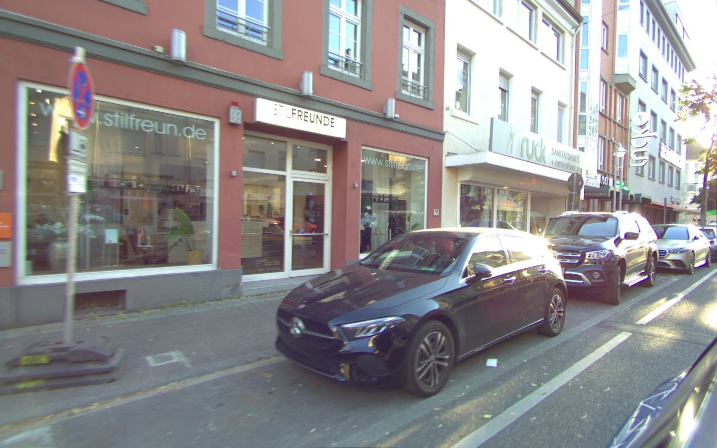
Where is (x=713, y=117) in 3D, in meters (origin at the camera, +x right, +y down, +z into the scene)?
(19.51, -5.31, 20.08)

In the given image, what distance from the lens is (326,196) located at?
850 cm

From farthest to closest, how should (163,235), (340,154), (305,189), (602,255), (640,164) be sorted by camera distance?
1. (640,164)
2. (305,189)
3. (340,154)
4. (602,255)
5. (163,235)

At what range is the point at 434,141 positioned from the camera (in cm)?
1008

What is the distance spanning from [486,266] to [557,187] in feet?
38.2

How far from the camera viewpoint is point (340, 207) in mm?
8355

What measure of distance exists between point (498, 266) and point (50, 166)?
9.73 metres

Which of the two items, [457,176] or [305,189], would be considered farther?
[305,189]

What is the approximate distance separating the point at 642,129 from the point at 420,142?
64.7 feet

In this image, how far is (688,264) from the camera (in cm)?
1108

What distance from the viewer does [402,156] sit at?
32.9 ft

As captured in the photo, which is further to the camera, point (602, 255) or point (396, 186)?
point (396, 186)

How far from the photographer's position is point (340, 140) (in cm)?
817

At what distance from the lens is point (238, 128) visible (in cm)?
651

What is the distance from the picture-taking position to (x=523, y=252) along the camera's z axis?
5.34 m

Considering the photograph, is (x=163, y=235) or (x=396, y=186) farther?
(x=396, y=186)

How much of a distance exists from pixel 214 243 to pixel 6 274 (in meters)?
2.63

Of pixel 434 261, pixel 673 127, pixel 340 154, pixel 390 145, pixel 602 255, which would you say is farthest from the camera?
pixel 673 127

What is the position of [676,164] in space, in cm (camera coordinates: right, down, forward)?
(2727, -453, 3134)

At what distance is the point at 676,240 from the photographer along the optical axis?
11669mm

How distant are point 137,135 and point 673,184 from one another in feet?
125

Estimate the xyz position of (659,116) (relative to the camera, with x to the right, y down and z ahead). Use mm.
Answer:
(22364, -7266, 27115)

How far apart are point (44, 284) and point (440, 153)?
881 cm
